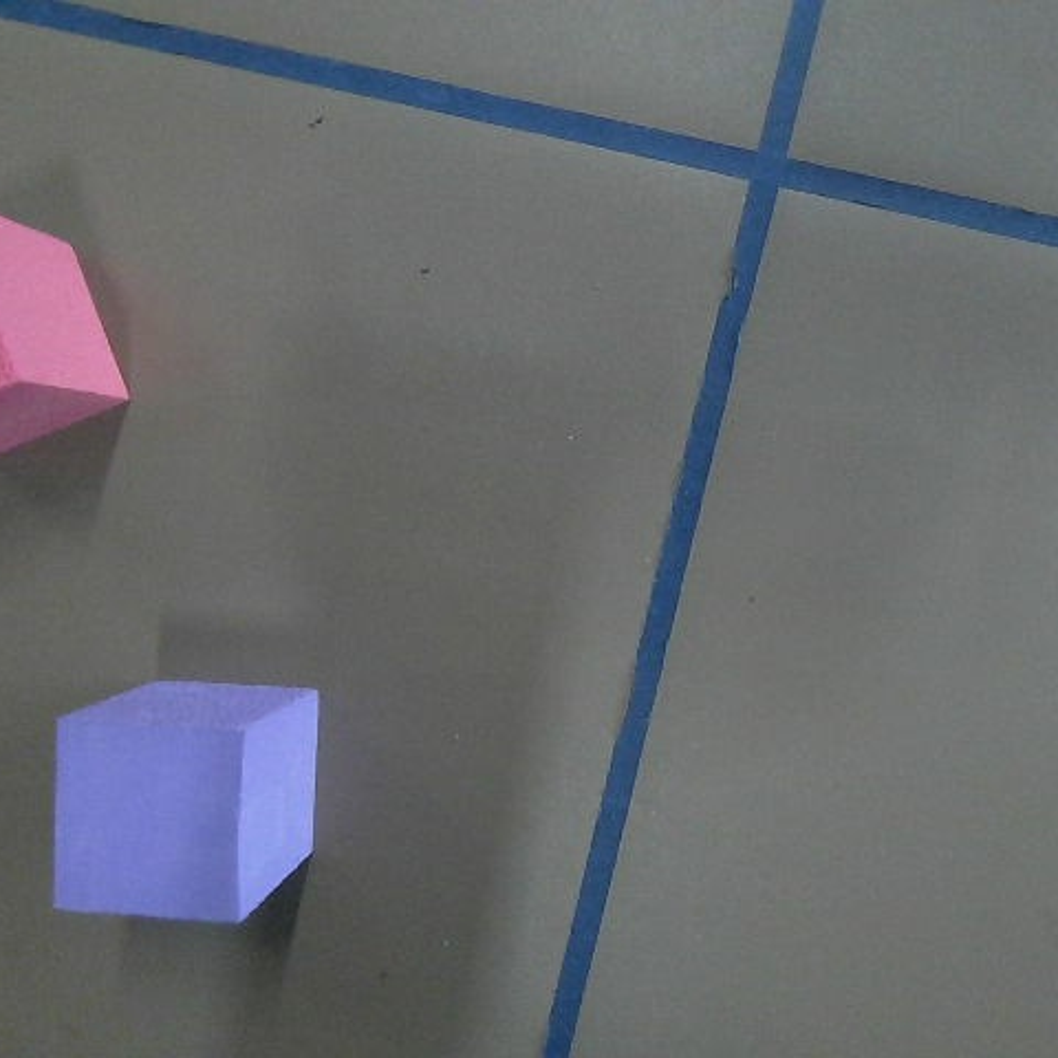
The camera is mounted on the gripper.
Question: What's the distance to the red block seen at (9, 333) from the camera position?
Answer: 309 millimetres.

Question: Is the breadth of the purple block seen at (186, 796) smaller than 57 millimetres?
Answer: No.

Question: Distance of the purple block seen at (186, 796) from the lens?
Answer: 303 millimetres.

